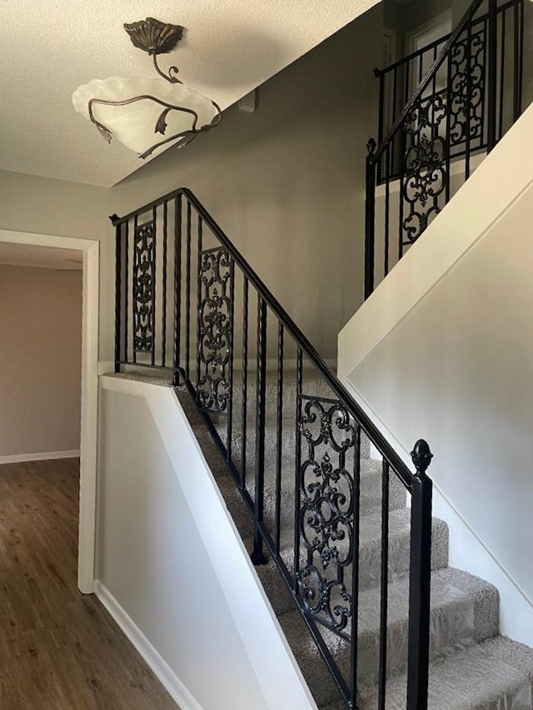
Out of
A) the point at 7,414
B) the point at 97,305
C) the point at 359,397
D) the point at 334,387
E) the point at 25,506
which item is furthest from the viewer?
the point at 7,414

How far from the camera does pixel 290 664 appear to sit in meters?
1.73

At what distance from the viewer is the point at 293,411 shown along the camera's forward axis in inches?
117

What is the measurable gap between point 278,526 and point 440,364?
3.61 ft

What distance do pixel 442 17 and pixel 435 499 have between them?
4.39 metres

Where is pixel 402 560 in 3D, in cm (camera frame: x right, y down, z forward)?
(58, 87, 228)

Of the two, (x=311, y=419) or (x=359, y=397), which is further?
(x=359, y=397)

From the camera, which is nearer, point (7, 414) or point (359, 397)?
point (359, 397)

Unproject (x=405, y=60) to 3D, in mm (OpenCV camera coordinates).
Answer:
(974, -2072, 3785)

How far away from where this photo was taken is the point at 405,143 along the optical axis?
418 centimetres

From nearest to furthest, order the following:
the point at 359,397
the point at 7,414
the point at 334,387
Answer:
the point at 334,387 < the point at 359,397 < the point at 7,414

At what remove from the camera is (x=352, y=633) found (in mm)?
1621

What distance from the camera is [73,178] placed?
3.17 m

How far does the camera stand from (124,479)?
307cm

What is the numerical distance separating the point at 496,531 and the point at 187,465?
1.37m

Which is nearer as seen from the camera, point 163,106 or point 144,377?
point 163,106

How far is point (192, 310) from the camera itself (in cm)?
359

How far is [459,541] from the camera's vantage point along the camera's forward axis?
2484mm

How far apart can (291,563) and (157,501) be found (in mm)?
912

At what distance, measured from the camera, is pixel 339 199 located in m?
4.36

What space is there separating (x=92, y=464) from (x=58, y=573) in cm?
88

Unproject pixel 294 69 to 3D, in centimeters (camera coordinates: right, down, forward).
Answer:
(21, -217, 409)

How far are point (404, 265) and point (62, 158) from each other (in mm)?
1828
